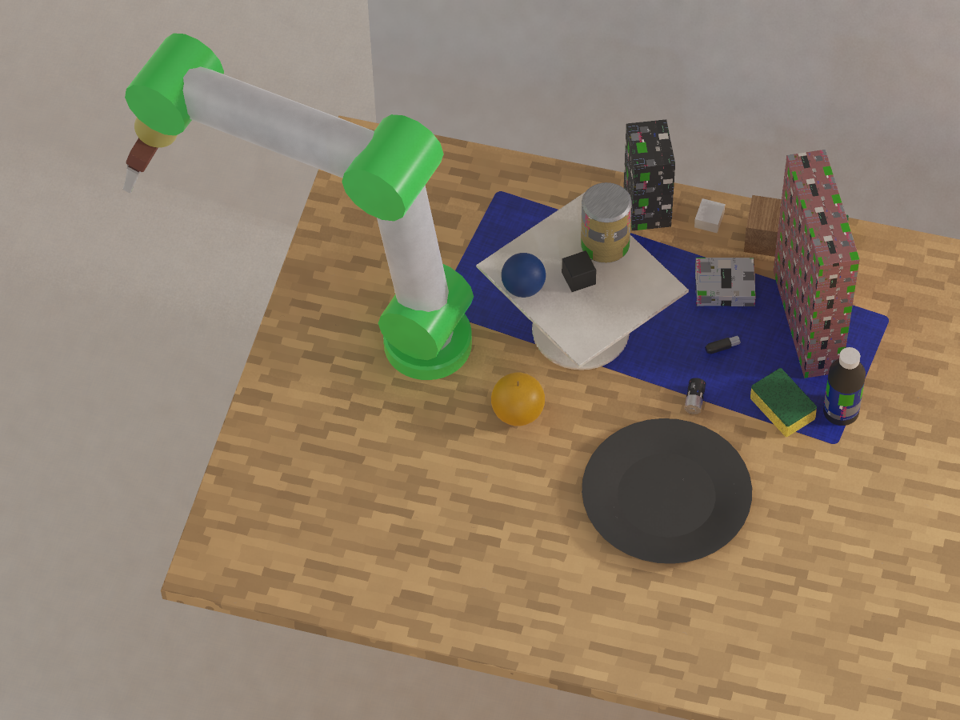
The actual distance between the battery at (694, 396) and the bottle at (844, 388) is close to 0.8 ft.
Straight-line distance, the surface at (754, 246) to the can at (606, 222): 1.2 ft.
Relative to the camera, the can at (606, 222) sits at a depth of 14.0 ft.
